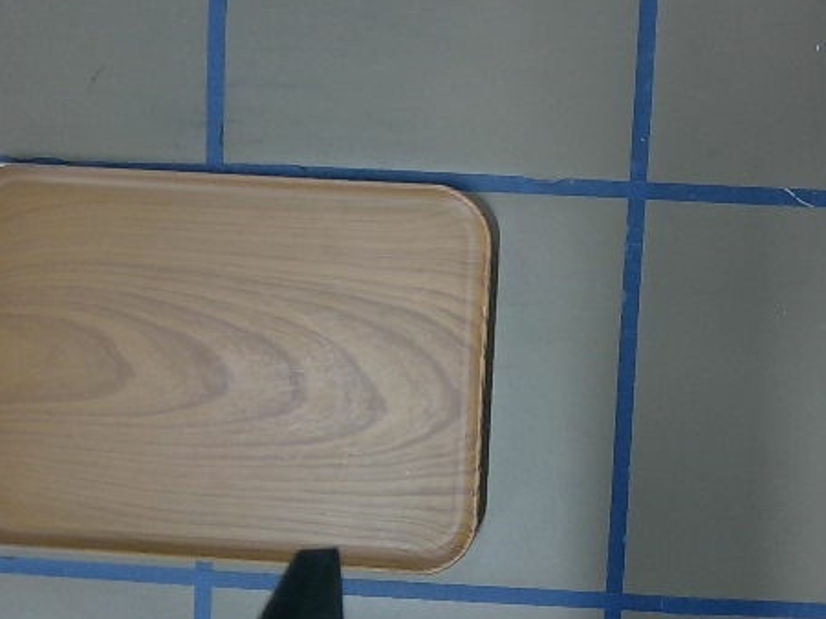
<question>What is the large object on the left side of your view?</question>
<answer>A tray</answer>
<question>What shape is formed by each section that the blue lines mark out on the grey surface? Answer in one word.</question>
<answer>Rectangle</answer>
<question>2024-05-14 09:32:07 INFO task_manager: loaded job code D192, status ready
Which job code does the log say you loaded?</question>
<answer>D192</answer>
<question>How far to the side of the end effector does the tray @ <215, 363> lie?</question>
<answer>left by 19.9 cm</answer>
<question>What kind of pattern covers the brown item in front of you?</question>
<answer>Wood grain</answer>
